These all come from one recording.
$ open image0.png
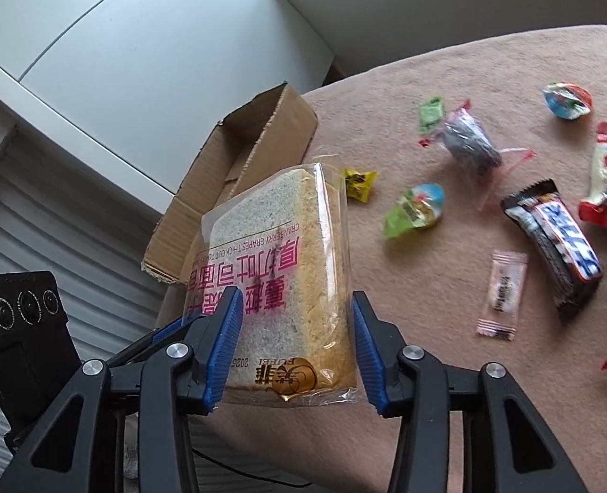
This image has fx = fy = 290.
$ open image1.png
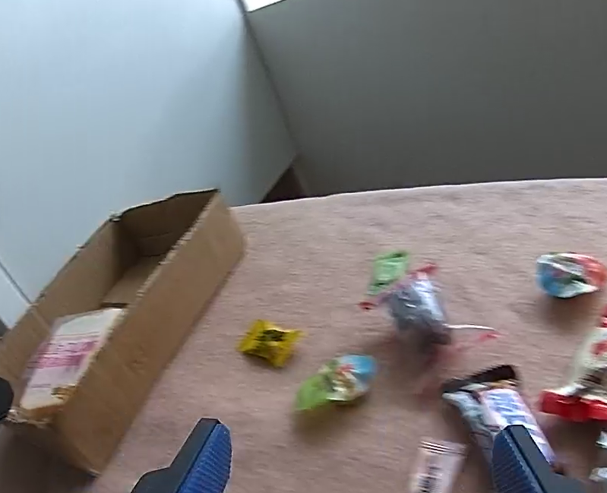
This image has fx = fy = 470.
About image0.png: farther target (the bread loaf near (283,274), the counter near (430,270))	The counter.
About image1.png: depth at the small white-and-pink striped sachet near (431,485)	0.189m.
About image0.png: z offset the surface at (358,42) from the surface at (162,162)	0.245m.
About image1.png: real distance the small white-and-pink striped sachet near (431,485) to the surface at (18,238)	0.466m.
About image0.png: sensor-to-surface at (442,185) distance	0.191m.
